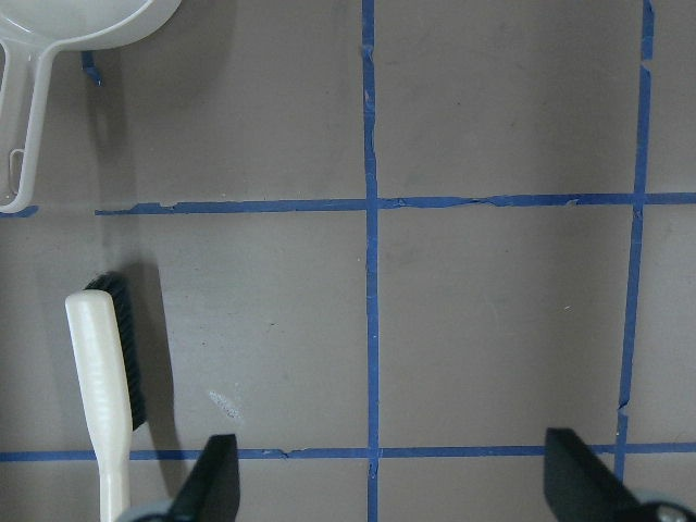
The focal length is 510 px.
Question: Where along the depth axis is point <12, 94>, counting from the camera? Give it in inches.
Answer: Approximately 14.9 in

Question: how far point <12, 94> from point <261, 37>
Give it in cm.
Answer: Approximately 19.8 cm

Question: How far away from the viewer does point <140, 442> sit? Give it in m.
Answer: Approximately 0.491 m

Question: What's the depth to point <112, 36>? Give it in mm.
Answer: Approximately 402 mm

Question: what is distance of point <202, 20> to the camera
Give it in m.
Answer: Approximately 0.430 m

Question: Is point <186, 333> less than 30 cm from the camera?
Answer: Nope

